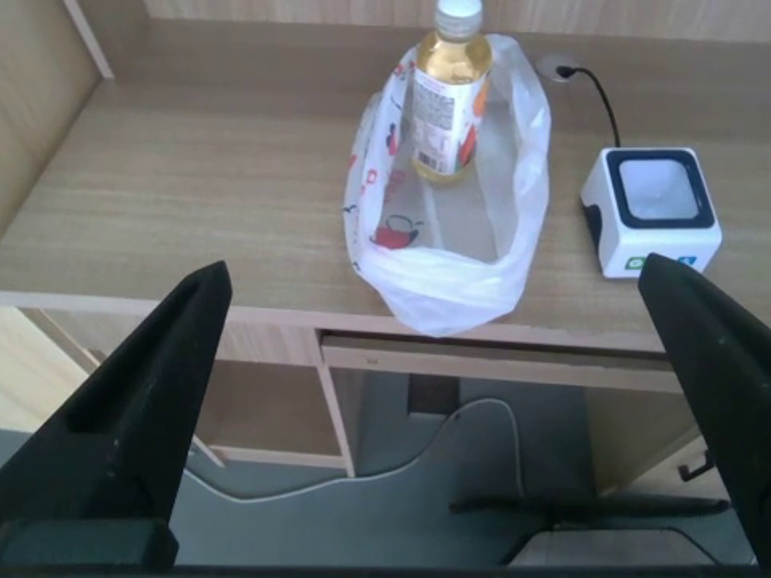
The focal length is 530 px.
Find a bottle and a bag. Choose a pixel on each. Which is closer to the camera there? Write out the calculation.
Bottle: at (453, 58), depth: about 46.3 cm
Bag: at (442, 219), depth: about 54.8 cm
Comparison: 46.3 < 54.8
Closer: bottle
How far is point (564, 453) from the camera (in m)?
1.12
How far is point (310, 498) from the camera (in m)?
1.08
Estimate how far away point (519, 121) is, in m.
0.56
